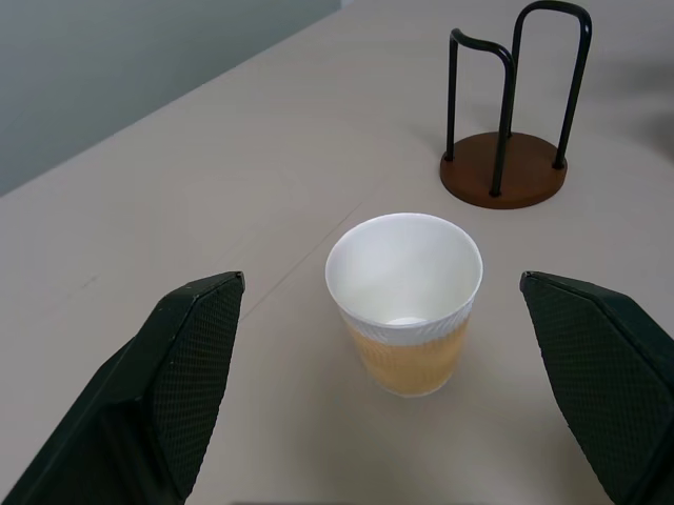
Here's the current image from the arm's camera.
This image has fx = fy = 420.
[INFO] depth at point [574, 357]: 0.081 m
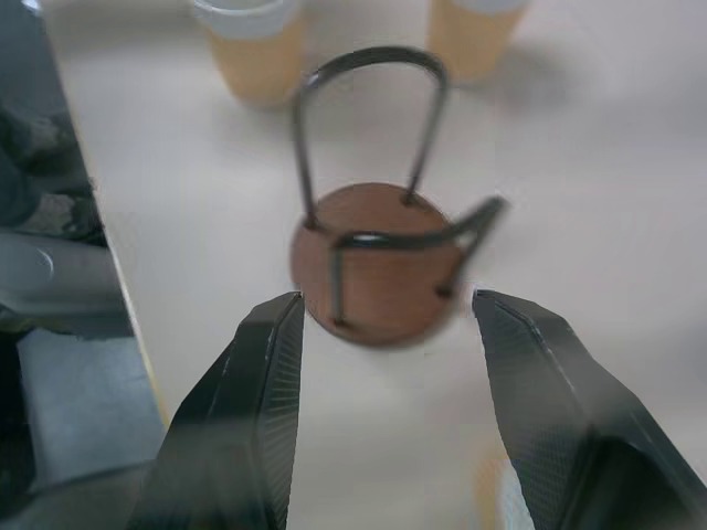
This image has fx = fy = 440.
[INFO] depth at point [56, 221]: 0.930 m
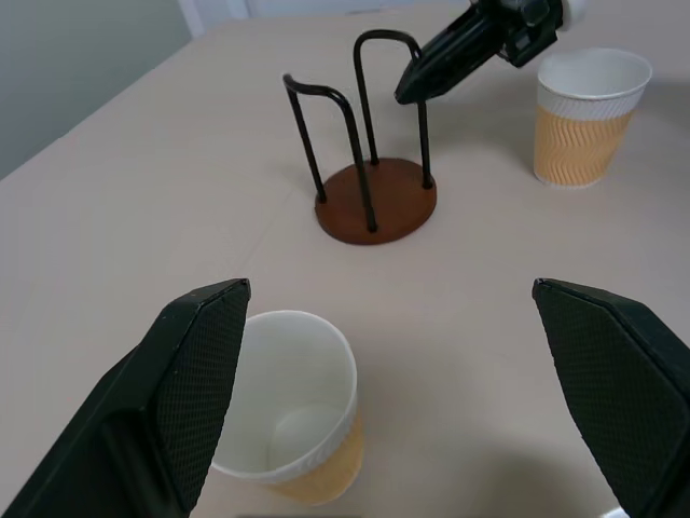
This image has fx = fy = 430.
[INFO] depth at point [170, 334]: 0.069 m
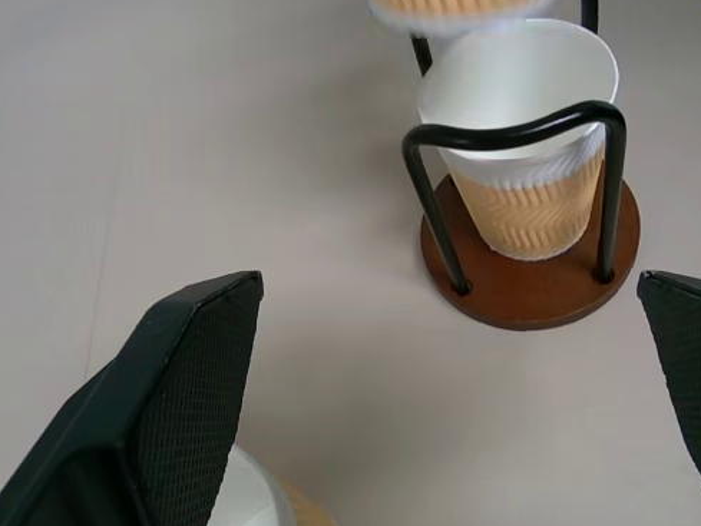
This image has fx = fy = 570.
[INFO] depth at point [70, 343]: 0.346 m
